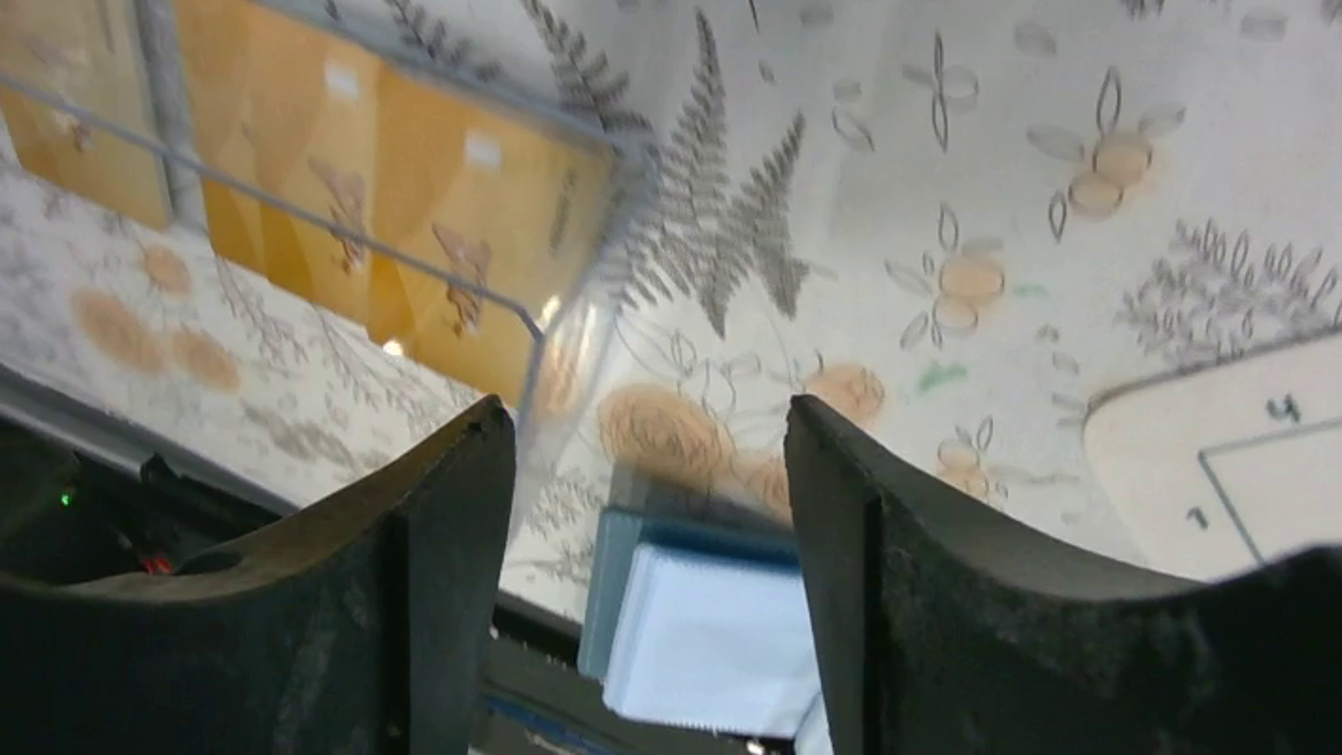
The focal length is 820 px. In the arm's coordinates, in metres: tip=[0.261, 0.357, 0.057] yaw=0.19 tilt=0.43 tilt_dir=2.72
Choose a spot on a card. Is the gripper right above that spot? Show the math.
Card: pixel (1265, 457)
Going straight down, the gripper lands at: (730, 264)
Error right in the image: about 0.118 m
Error up in the image: about -0.023 m
Image right, in the arm's axes = (cos(yaw), sin(yaw)) = (cos(0.19), sin(0.19)) = (0.982, 0.189)
Image up, in the arm's axes = (-sin(yaw), cos(yaw)) = (-0.189, 0.982)
Move = error right * image right + error up * image up = 0.118 * (0.982, 0.189) + (-0.023) * (-0.189, 0.982) = (0.120, 0.000) m
New position = tip + move = (0.261, 0.357) + (0.120, 0.000) = (0.381, 0.357) m
Length of the move = sqrt(0.120^2 + 0.000^2) = 0.120 m
Lined up (within 0.02 m)? 0.120 >= 0.02, so no
